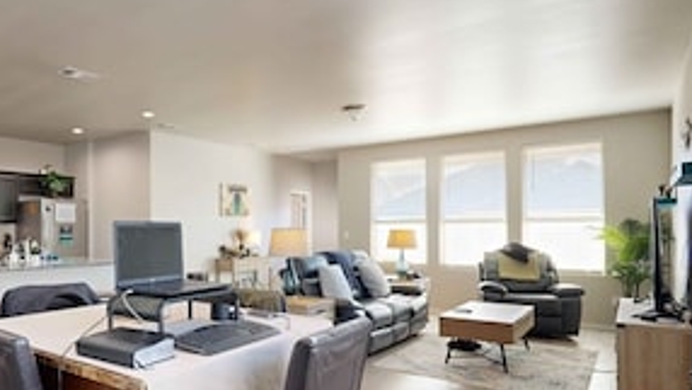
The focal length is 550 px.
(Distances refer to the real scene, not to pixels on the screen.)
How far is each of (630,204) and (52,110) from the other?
6938 mm

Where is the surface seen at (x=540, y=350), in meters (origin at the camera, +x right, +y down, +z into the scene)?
(1.78, 1.57, 6.09)

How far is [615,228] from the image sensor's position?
290 inches

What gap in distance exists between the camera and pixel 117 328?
1.66 m

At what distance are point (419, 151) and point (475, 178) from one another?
0.85 meters

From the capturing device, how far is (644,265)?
678 cm

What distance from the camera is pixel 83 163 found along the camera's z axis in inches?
301

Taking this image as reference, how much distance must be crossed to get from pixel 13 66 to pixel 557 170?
22.2 ft

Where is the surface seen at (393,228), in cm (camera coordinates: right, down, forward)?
(55, 55, 878)

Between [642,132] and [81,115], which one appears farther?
[642,132]

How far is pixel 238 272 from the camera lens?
819cm

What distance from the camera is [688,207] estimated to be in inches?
180

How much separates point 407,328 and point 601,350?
72.4 inches

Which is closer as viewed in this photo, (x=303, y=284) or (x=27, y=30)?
(x=27, y=30)

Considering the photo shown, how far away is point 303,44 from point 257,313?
7.92 feet

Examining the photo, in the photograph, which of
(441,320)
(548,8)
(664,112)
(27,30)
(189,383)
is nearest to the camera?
(189,383)

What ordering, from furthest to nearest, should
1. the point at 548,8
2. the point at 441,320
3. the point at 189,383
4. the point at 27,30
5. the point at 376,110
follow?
the point at 376,110, the point at 441,320, the point at 548,8, the point at 27,30, the point at 189,383

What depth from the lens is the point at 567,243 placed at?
806 cm

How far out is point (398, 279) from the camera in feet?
24.6

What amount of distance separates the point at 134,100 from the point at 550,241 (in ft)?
18.6

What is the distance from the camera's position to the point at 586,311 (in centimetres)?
780

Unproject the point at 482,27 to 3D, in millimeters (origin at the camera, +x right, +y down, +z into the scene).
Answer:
(805, -1098, 4137)
